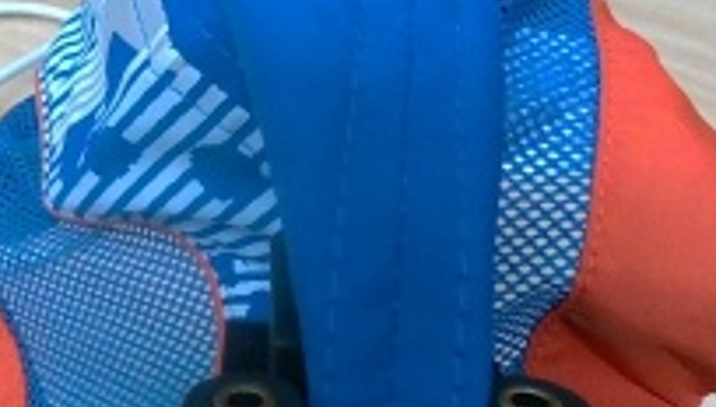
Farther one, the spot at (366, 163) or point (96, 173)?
Point (96, 173)
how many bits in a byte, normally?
8 bits
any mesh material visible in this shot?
Yes, there's mesh on both sides of the frame.
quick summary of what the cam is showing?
A close-up of a blue and orange-red fabric item with mesh panels and a pale striped pattern, with two dark gripper tips at the bottom edge.
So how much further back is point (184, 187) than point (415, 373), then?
3.5 cm
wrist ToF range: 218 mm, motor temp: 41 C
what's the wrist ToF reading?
The wrist ToF reads 218 mm.
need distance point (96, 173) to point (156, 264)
1.7 cm
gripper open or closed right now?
Open, fingers apart
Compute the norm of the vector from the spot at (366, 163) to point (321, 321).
1.8 cm
